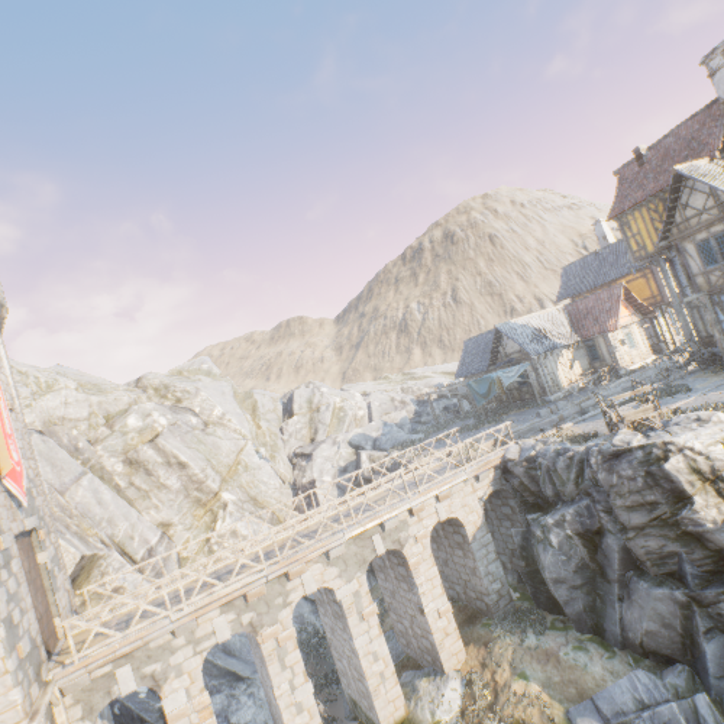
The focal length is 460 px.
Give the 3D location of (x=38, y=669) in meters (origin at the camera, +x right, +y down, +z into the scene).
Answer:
(-8.56, 8.18, 12.93)

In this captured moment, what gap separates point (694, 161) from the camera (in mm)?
20886

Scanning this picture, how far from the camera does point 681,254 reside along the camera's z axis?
22.3 m

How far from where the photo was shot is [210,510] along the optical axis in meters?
30.6

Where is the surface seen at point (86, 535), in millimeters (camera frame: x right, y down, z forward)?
(-13164, 8305, 23092)

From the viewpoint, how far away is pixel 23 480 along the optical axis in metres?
16.4

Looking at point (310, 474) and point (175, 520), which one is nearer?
point (175, 520)

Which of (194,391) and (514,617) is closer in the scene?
(514,617)

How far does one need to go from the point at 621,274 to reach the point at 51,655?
3981 centimetres

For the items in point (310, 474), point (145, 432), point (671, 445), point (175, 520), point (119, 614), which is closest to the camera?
point (671, 445)

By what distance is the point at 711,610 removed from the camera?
13.7 m

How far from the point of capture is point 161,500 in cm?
2937

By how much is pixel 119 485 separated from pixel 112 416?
16.7 feet

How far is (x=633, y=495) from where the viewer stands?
49.1 ft

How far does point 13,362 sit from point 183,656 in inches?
1010

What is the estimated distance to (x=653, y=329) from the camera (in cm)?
3533

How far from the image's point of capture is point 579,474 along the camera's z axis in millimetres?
17194

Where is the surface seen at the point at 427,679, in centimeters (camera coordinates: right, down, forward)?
(264, 1254, 1843)

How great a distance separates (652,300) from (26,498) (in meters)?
39.0

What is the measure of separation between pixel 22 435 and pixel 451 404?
106 feet

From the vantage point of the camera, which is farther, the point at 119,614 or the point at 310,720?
the point at 119,614

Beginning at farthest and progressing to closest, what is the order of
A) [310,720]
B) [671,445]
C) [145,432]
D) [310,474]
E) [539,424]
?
[310,474]
[145,432]
[539,424]
[310,720]
[671,445]

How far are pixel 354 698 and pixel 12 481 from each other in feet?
49.4
